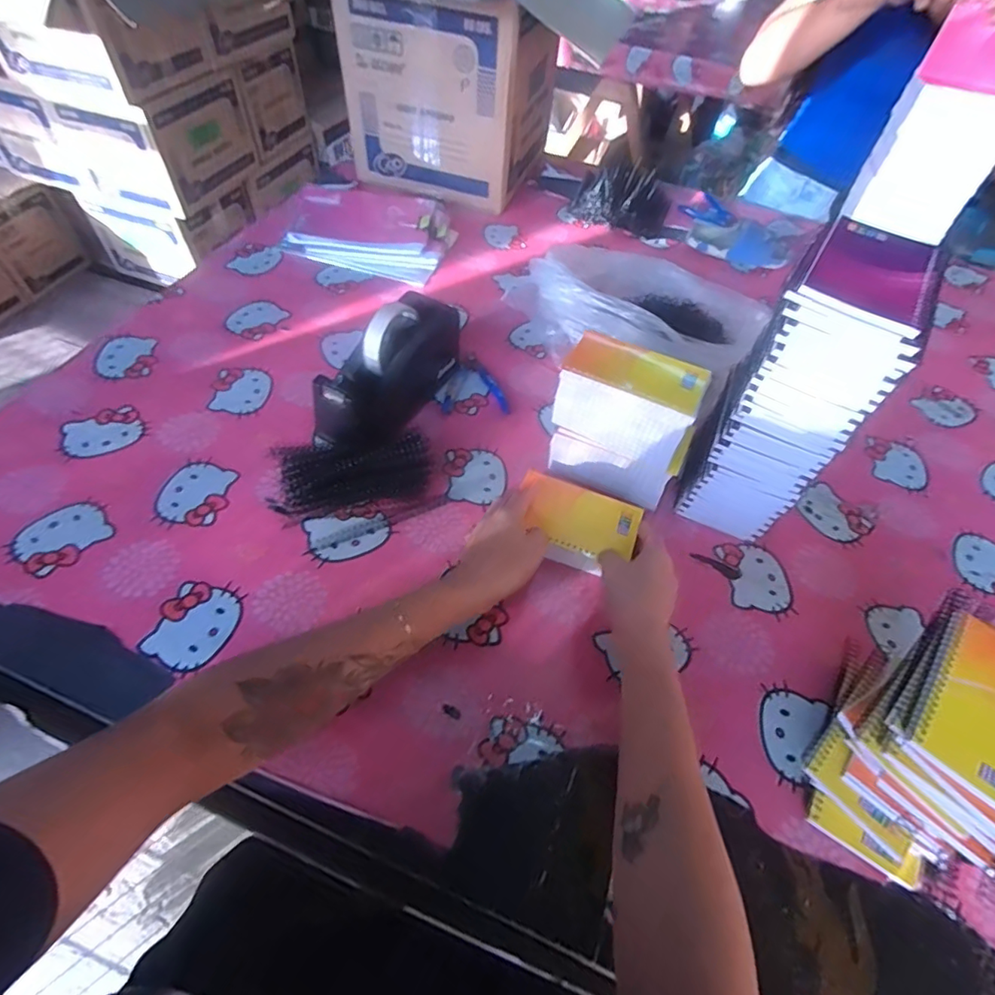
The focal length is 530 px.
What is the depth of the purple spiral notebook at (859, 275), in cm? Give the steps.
Opposite edges: (815, 253), (933, 291)
True span ≈ 9.2 cm
Span in the image = √((933 − 815)² + (291 − 253)²) = 124 px
Depth = focal length × true span ÷ span in the image = 530 × 9.2 ÷ 124 = 39.3 cm
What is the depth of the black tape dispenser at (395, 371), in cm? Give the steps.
Opposite edges: (449, 305), (321, 444)
True span ≈ 21.7 cm
Span in the image = √((449 − 321)² + (444 − 305)²) = 189 px
Depth = focal length × true span ÷ span in the image = 530 × 21.7 ÷ 189 = 60.9 cm
